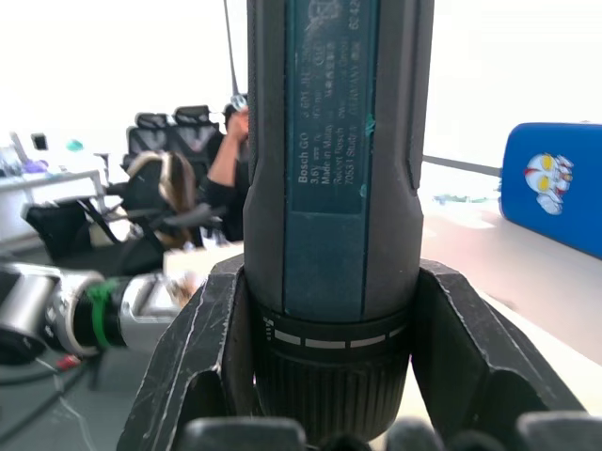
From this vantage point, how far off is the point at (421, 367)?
8cm

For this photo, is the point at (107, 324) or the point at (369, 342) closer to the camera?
the point at (369, 342)

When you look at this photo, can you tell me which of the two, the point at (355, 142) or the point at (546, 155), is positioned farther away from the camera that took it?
the point at (546, 155)

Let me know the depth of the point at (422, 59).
6cm

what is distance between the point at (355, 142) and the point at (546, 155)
69cm

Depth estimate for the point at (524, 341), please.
6cm

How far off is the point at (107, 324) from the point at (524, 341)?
29cm

